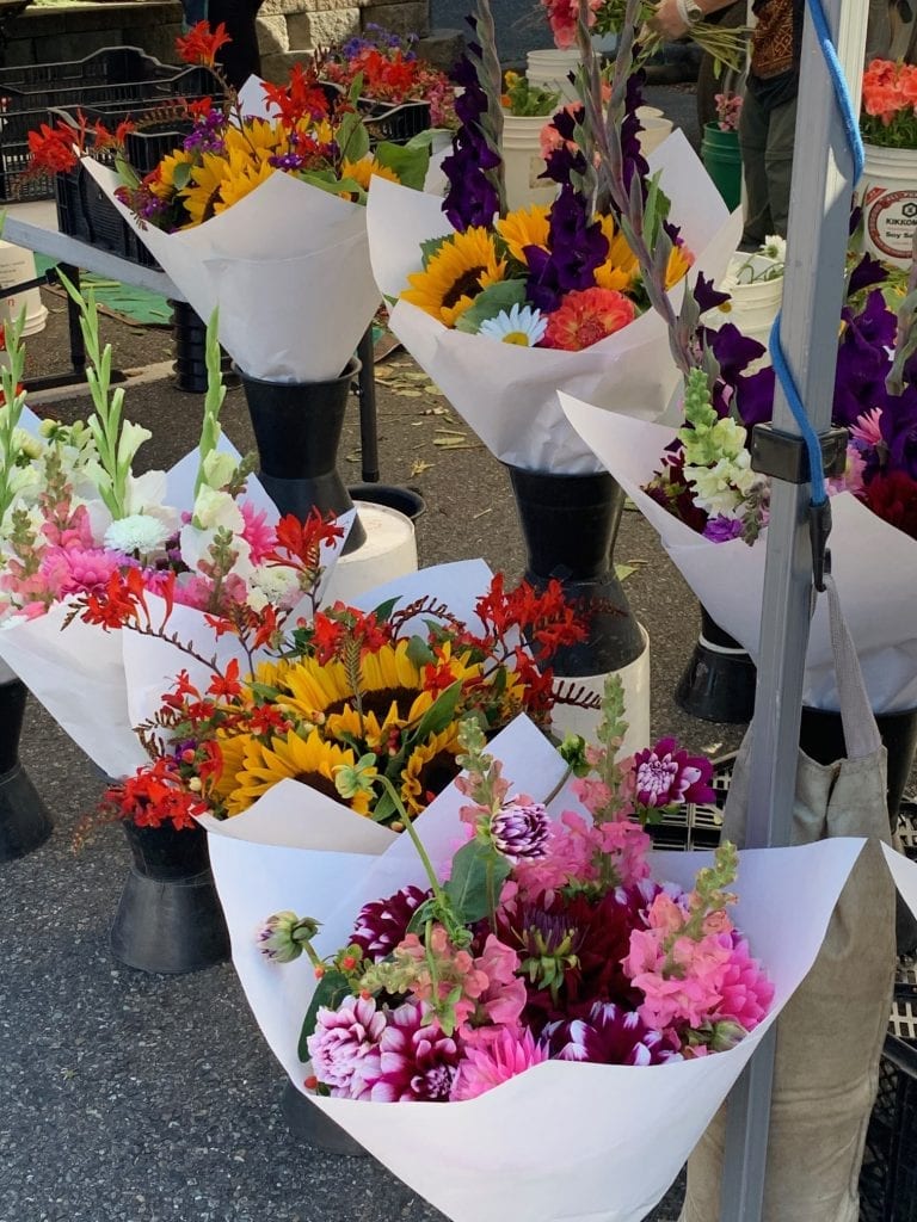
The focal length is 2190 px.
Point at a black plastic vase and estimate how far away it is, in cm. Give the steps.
Pixel: (578, 562)
Endpoints: (549, 471), (610, 670)
Size in the image = sqrt((610 - 549)^2 + (670 - 471)^2) = 208 px
Actual size ≈ 22.1 cm
Depth = focal length * actual size / size in the image = 2190 * 22.1 / 208 = 232.7 cm
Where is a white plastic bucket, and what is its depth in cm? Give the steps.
Pixel: (631, 704)
Endpoints: (559, 736), (648, 677)
Size in the image = sqrt((648 - 559)^2 + (736 - 677)^2) = 107 px
Actual size ≈ 11.6 cm
Depth = focal length * actual size / size in the image = 2190 * 11.6 / 107 = 237.4 cm
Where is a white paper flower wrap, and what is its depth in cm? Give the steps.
Pixel: (536, 374)
Endpoints: (414, 359), (722, 271)
Size in the image = sqrt((722 - 414)^2 + (359 - 271)^2) = 320 px
Actual size ≈ 32.2 cm
Depth = focal length * actual size / size in the image = 2190 * 32.2 / 320 = 220.4 cm
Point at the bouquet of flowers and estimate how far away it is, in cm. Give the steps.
Pixel: (345, 695)
Endpoints: (110, 794), (583, 631)
Size in the image = sqrt((583 - 110)^2 + (794 - 631)^2) = 500 px
Actual size ≈ 43.7 cm
Depth = focal length * actual size / size in the image = 2190 * 43.7 / 500 = 191.4 cm
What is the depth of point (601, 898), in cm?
172.3
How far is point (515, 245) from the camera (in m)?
2.243
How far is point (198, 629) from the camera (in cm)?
201.0
